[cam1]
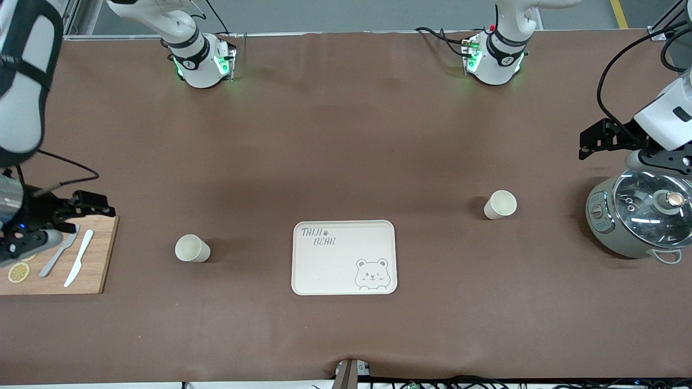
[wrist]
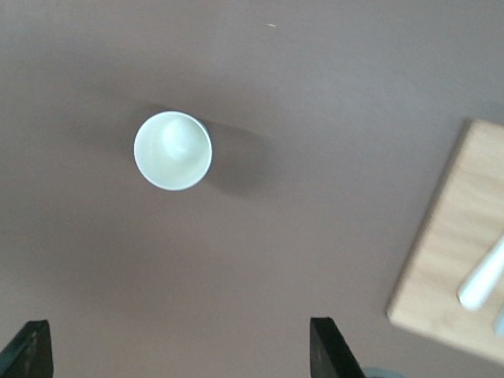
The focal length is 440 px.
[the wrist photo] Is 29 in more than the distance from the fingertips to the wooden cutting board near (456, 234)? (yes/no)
yes
